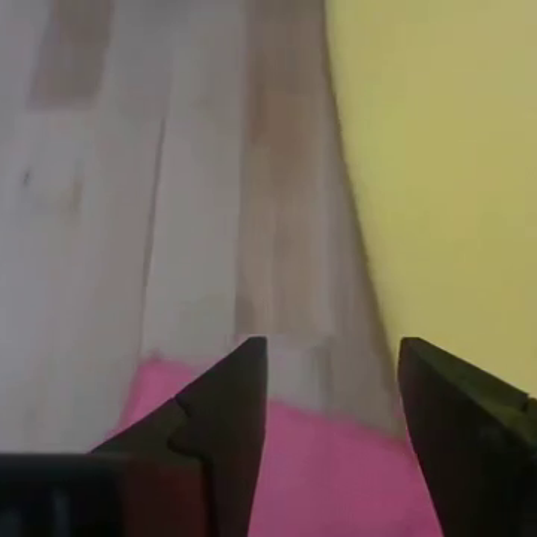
fingertip-to-pink towel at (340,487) displacement: Right 1.0 cm, down 8.7 cm and forward 4.9 cm.
